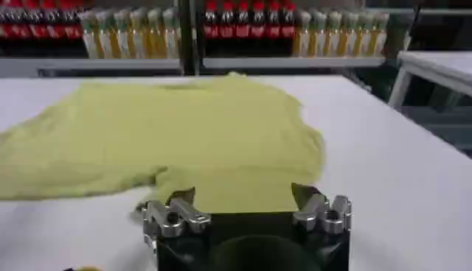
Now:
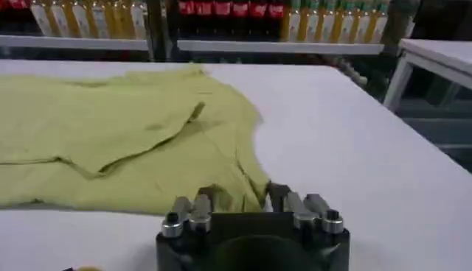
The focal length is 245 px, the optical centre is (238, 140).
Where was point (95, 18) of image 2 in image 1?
[134, 42]
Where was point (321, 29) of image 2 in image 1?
[328, 46]
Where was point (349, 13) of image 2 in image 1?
[352, 31]
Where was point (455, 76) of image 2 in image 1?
[446, 82]
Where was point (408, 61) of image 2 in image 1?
[408, 71]
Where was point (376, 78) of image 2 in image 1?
[378, 86]
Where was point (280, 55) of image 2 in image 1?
[291, 69]
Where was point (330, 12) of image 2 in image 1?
[335, 30]
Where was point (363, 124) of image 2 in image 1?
[370, 116]
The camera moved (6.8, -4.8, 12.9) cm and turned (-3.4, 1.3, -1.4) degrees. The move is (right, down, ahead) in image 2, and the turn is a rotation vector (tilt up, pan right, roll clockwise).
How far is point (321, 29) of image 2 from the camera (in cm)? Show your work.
In image 1: (328, 46)
Lens distortion: small
Corrected for the turn = (328, 46) rotated by (3.4, -1.3, 1.4) degrees = (326, 32)
Disparity in x = 326 − 321 = 5 px, too small to triangulate
Depth ≈ 101.4 cm
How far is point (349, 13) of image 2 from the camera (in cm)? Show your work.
In image 1: (352, 31)
Lens distortion: small
Corrected for the turn = (352, 31) rotated by (3.4, -1.3, 1.4) degrees = (351, 17)
Disparity in y = 17 − 13 = 4 px, too small to triangulate
Depth ≈ 99.0 cm
